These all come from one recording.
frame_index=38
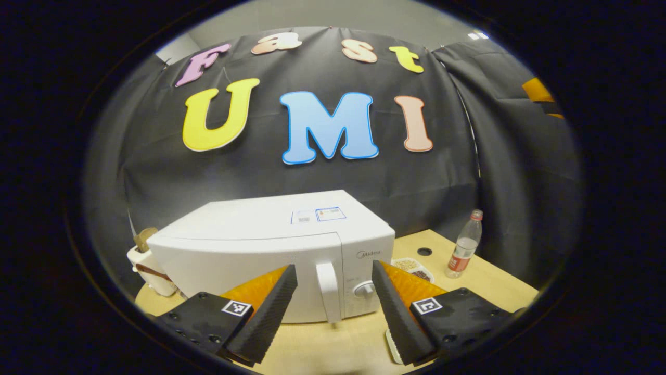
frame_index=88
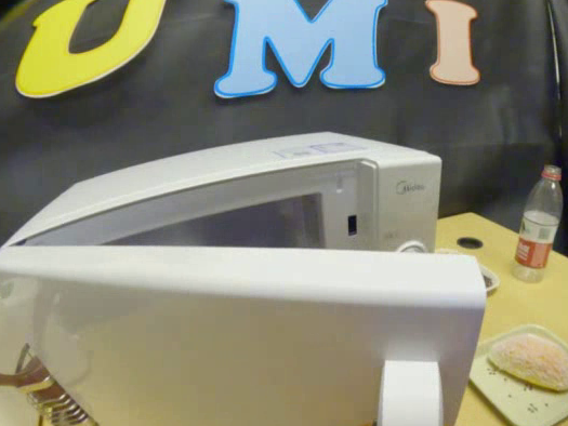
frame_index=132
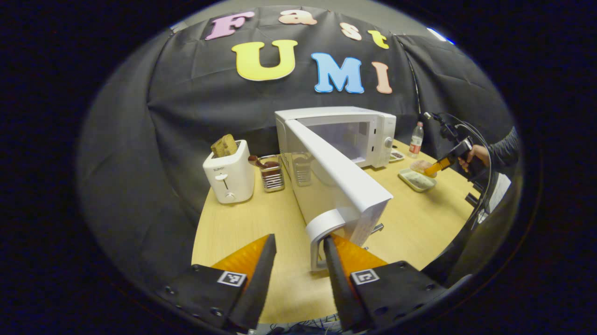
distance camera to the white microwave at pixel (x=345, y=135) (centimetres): 62.8
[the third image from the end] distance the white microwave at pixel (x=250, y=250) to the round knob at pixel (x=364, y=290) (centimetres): 18.0
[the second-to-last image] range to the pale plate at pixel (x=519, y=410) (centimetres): 23.7
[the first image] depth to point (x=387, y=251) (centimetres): 20.5
